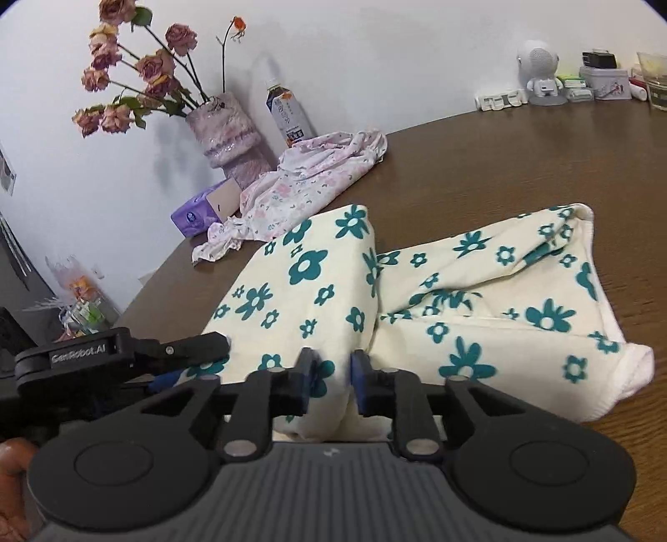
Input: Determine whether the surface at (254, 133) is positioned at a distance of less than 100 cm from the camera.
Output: yes
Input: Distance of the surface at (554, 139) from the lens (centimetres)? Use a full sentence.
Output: In this image, the depth of the surface at (554, 139) is roughly 30.4 cm.
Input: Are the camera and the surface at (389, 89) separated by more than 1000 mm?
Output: no
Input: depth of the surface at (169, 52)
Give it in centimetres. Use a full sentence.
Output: The surface at (169, 52) sits 41.8 cm from the camera.
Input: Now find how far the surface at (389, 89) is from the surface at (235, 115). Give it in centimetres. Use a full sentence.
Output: The real-world distance between the surface at (235, 115) and the surface at (389, 89) is approximately 33.0 cm.
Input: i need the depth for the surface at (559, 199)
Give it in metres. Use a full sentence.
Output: Along the camera's viewing axis, the surface at (559, 199) is 0.220 m out.
